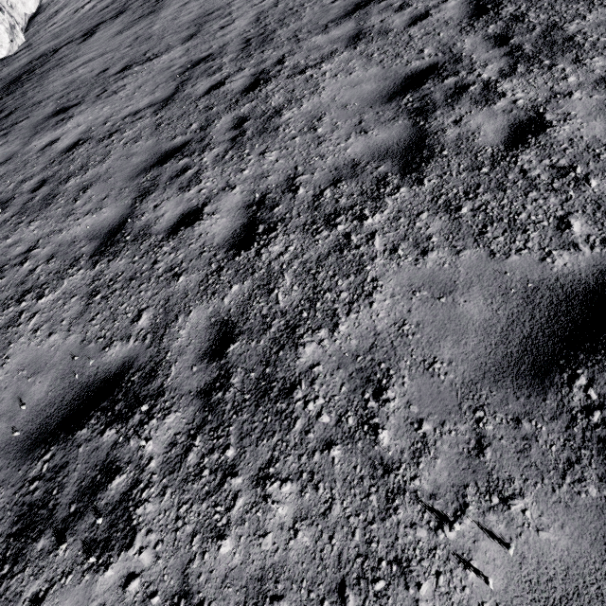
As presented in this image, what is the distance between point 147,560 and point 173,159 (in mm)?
5183

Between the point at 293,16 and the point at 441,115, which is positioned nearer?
the point at 441,115

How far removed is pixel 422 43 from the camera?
199 inches

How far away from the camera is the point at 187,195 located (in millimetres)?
4305

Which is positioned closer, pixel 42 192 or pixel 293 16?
pixel 42 192

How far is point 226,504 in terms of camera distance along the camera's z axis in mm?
2070

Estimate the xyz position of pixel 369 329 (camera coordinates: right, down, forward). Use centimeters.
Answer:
(55, 22, 249)

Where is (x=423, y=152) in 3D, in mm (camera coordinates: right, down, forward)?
(1405, -1747, 3527)

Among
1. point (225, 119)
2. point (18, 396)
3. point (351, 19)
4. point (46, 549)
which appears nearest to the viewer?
point (46, 549)

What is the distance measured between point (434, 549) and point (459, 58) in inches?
234

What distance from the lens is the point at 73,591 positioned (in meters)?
2.02

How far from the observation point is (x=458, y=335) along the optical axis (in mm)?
2287

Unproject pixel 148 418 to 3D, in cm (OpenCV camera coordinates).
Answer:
(-131, 98, 256)

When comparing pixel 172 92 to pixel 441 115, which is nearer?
pixel 441 115

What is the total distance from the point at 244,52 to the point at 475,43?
4995 millimetres

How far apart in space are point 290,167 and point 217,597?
4234 millimetres

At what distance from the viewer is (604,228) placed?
2459 mm

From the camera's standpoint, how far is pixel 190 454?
2314 mm

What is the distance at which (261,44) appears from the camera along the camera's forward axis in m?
7.04

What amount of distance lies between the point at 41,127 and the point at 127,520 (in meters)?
10.0

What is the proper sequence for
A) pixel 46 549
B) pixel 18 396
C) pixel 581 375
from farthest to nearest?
pixel 18 396 > pixel 46 549 > pixel 581 375

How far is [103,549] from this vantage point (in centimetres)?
211

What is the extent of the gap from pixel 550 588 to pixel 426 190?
10.2 ft
